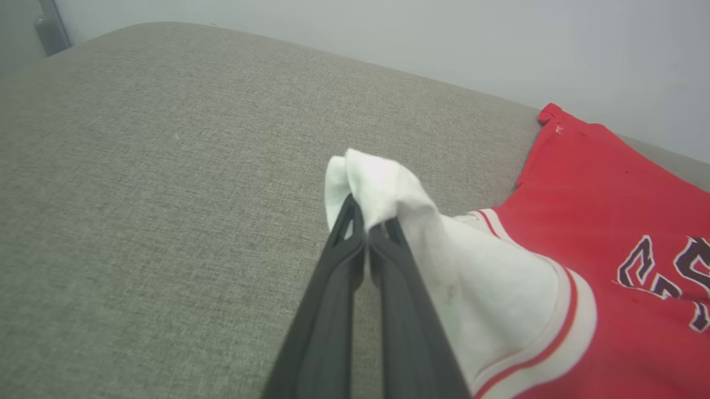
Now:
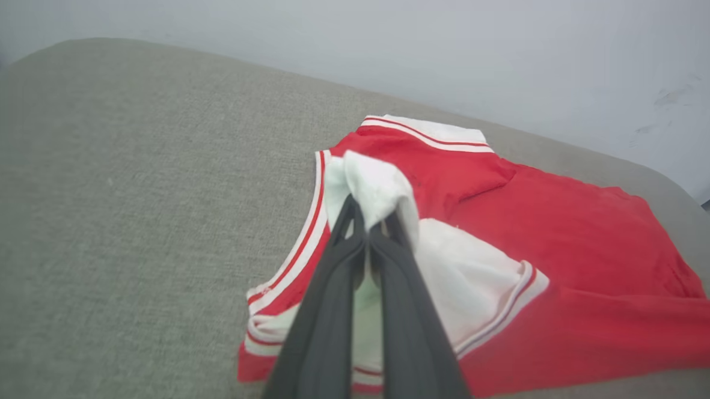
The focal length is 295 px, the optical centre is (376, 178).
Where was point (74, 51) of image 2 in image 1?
[148, 29]
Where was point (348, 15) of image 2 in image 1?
[409, 5]
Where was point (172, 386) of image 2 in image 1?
[230, 351]
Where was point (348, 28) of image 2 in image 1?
[408, 18]
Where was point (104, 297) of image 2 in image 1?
[162, 246]
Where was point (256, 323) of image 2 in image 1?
hidden
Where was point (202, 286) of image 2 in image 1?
[267, 245]
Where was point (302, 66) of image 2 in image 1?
[358, 59]
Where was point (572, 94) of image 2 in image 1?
[651, 92]
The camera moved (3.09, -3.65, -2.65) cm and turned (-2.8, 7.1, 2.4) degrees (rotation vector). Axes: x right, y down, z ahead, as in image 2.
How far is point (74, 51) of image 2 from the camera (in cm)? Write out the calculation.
Same point in image 1: (148, 29)
Lens distortion: too large to triangulate
Estimated depth ≈ 33.0 cm
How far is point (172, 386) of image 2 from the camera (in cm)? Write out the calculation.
Same point in image 1: (230, 351)
Lens distortion: too large to triangulate
Estimated depth ≈ 15.0 cm
